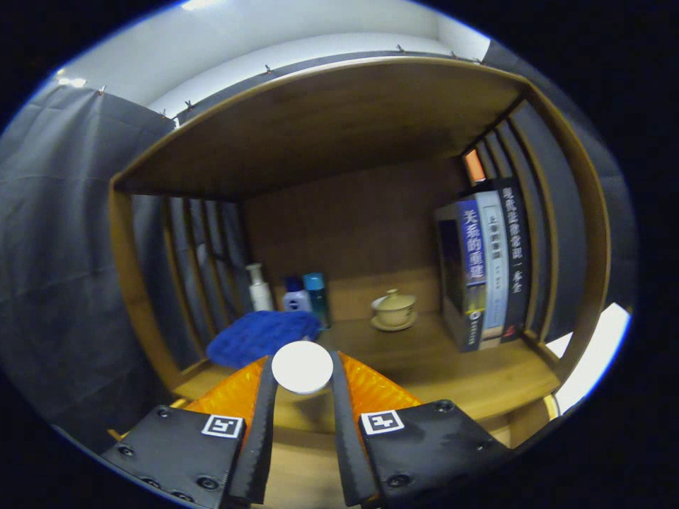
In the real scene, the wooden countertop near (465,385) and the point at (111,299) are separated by 1.04 m, point to point.
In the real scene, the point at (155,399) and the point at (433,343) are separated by 1.05 m, point to point.
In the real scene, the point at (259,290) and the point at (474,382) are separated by 0.53 m, point to point.
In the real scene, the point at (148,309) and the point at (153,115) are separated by 1.57 m, point to point.
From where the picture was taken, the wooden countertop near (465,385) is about 0.26 m away.
